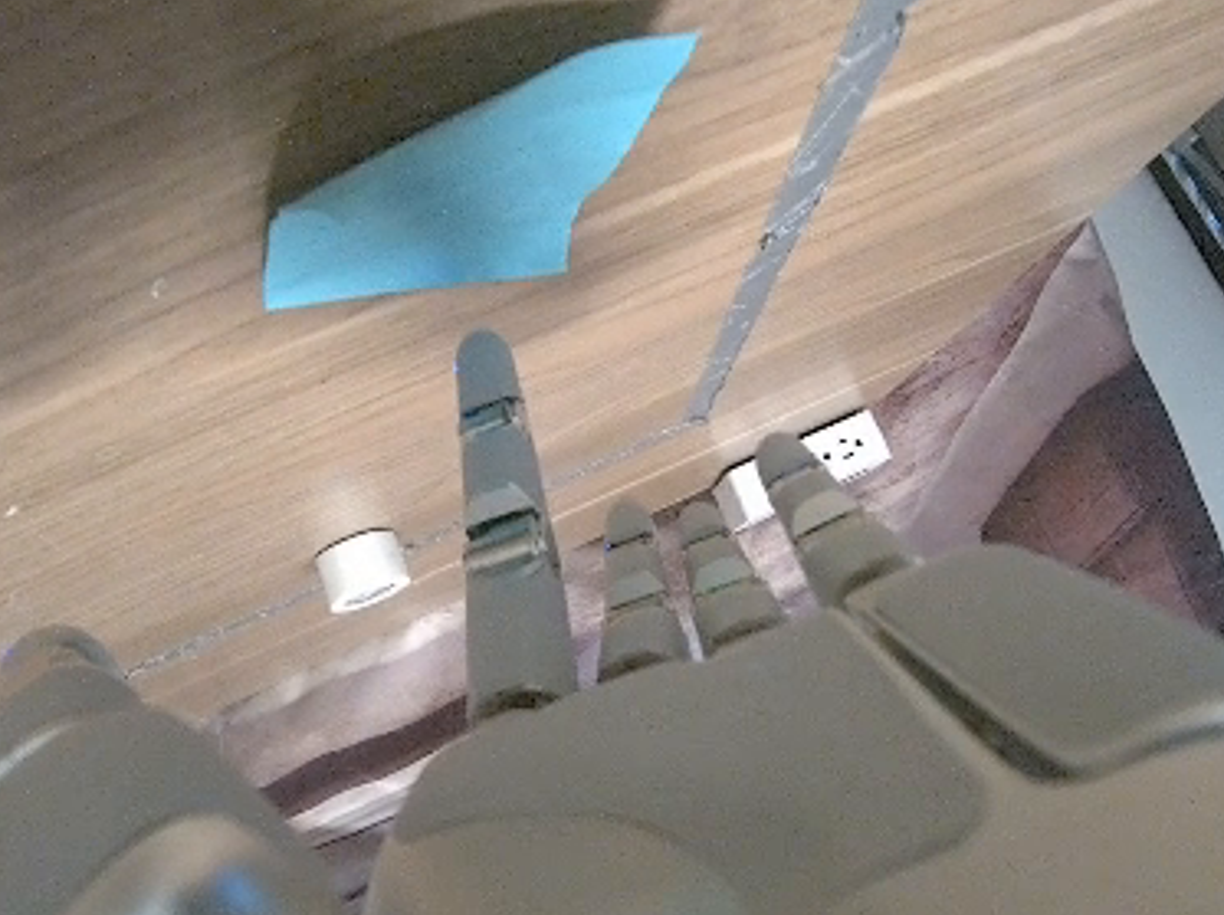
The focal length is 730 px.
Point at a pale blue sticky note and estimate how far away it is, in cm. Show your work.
Location: (447, 211)
Opposite edges: (273, 311), (643, 126)
Size in the image = sqrt((643 - 273)^2 + (311 - 126)^2) = 414 px
Actual size: about 8.9 cm
Depth = focal length * actual size / size in the image = 730 * 8.9 / 414 = 15.7 cm
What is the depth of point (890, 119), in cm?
20.1
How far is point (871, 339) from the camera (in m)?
0.43
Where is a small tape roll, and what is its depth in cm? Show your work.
Location: (362, 565)
Opposite edges: (324, 582), (402, 556)
Size in the image = sqrt((402 - 324)^2 + (582 - 556)^2) = 82 px
Actual size: about 3.8 cm
Depth = focal length * actual size / size in the image = 730 * 3.8 / 82 = 33.8 cm
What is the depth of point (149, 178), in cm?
12.1
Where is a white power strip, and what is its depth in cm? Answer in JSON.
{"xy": [851, 447], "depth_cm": 63.1}
